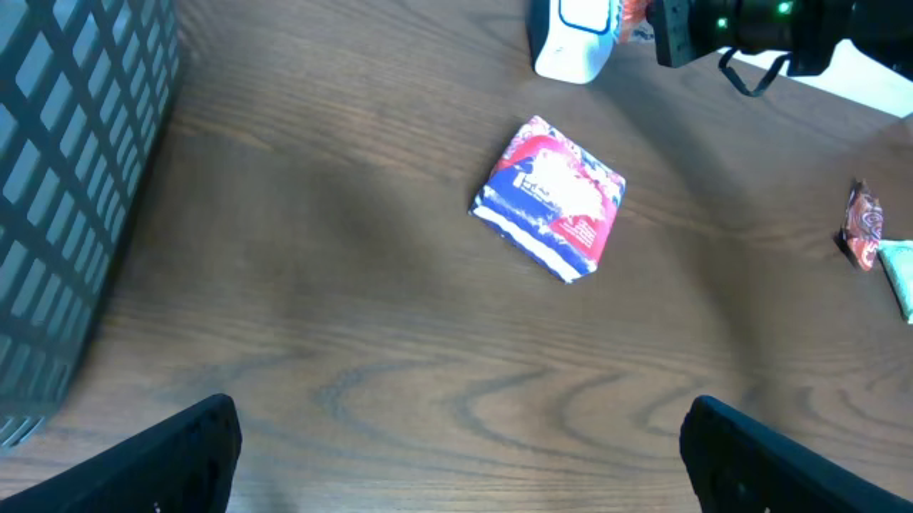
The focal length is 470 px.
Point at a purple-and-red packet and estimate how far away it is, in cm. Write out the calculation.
Pixel: (549, 194)
Opposite edges: (500, 161), (606, 238)
Size in pixels = sqrt((606 - 500)**2 + (238 - 161)**2) = 131 px
True size ~ 13.5 cm
Distance = focal length * true size / size in pixels = 470 * 13.5 / 131 = 48.4 cm
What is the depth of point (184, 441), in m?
0.078
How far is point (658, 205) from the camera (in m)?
0.580
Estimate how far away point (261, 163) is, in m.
0.415
